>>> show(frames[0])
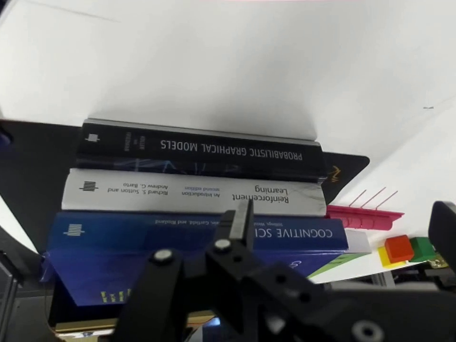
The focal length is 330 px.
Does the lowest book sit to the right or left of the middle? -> Left
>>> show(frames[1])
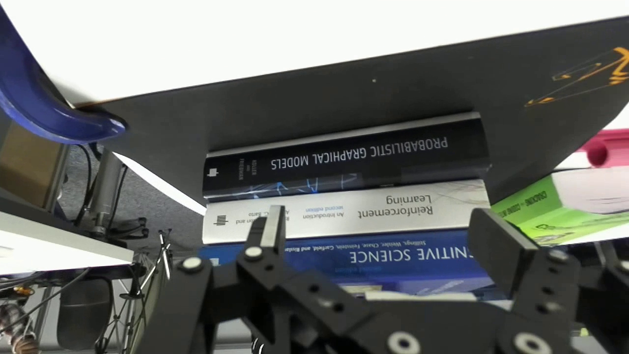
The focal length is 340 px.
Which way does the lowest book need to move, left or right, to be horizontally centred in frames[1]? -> Left
